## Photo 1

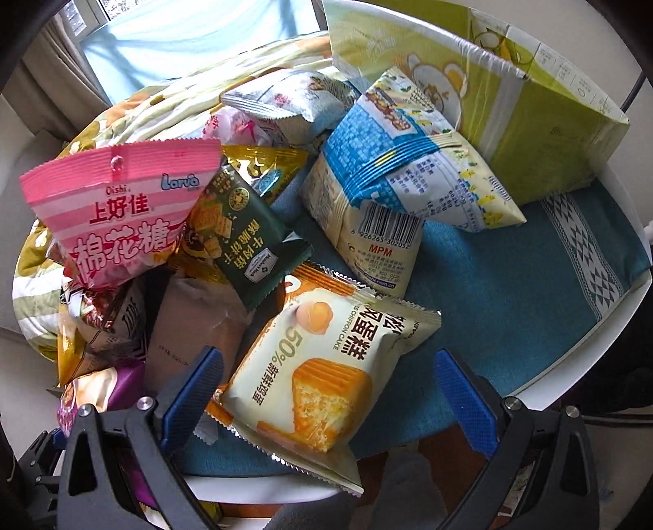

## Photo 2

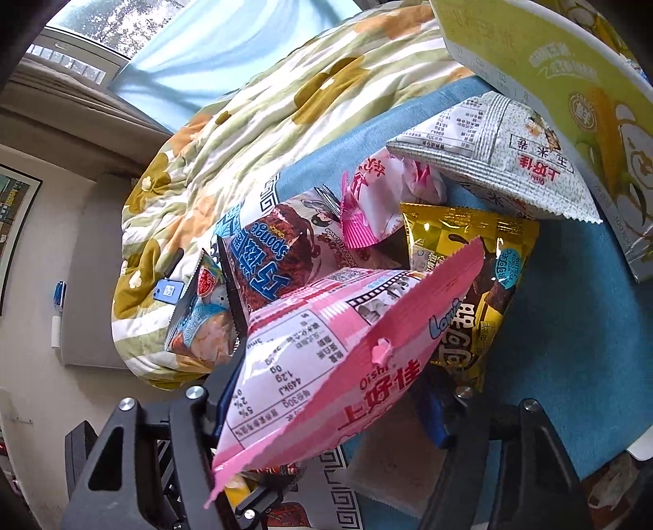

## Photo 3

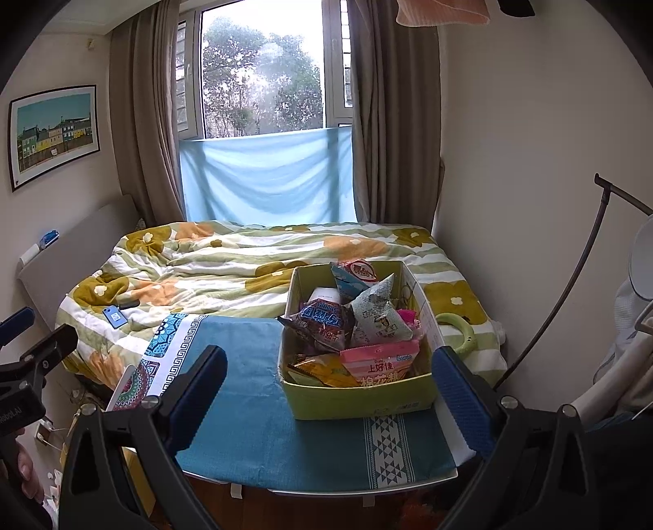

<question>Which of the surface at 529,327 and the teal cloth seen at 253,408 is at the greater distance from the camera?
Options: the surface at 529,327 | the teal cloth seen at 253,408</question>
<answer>the surface at 529,327</answer>
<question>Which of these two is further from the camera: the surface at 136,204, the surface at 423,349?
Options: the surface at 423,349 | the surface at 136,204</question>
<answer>the surface at 136,204</answer>
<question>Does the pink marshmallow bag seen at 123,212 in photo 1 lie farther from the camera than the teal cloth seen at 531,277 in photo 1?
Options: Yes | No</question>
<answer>No</answer>
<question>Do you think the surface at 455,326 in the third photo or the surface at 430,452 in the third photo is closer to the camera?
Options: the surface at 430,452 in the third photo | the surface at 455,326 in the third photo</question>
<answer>the surface at 430,452 in the third photo</answer>
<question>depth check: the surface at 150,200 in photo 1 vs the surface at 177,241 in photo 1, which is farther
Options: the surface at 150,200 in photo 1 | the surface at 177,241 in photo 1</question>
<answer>the surface at 177,241 in photo 1</answer>
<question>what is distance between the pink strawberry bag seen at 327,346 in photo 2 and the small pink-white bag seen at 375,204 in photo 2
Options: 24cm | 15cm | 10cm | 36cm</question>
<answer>10cm</answer>
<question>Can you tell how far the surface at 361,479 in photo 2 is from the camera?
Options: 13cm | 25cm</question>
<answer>13cm</answer>
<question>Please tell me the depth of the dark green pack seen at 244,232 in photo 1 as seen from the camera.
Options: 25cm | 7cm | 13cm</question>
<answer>13cm</answer>
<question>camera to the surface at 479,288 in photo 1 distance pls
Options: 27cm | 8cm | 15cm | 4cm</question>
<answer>15cm</answer>
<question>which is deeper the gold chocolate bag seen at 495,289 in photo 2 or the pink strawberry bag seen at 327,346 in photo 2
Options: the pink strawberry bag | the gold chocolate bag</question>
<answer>the gold chocolate bag</answer>
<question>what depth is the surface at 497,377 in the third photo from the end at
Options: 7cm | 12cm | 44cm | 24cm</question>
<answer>12cm</answer>
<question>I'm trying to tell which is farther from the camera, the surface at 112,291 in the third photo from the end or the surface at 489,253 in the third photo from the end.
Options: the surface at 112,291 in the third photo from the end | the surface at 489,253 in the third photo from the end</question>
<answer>the surface at 489,253 in the third photo from the end</answer>
